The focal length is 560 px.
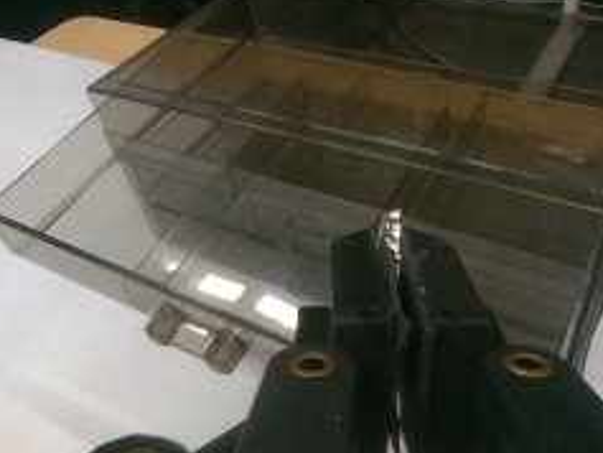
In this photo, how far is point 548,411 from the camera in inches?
2.38

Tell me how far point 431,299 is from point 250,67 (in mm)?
281

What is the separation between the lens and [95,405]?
0.865 feet

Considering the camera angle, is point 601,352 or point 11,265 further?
point 11,265

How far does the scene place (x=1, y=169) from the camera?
41.5cm

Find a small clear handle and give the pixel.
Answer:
[194,334]

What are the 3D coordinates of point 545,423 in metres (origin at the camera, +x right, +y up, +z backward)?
(0.027, -0.022, -0.059)

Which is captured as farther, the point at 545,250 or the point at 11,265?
the point at 11,265

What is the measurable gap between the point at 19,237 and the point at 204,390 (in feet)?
0.344

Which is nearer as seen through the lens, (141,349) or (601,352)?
(601,352)

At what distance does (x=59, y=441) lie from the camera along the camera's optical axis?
25.3 cm

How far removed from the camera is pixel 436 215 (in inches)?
7.88

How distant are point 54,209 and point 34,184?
0.050 ft

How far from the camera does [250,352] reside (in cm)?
17.6

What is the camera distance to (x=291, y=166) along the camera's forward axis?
228mm

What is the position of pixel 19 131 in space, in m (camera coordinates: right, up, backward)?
(-0.221, 0.074, -0.449)

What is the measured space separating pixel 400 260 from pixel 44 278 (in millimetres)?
285

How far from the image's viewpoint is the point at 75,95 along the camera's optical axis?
1.555 feet
